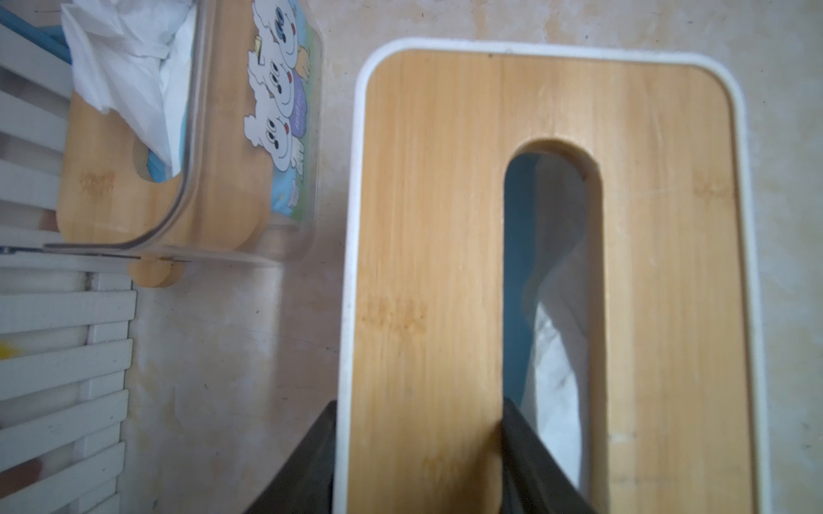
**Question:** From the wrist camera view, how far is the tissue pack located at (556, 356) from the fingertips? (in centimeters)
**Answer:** about 4.8 centimeters

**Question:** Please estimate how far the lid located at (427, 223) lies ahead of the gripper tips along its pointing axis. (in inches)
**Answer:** about 0.6 inches

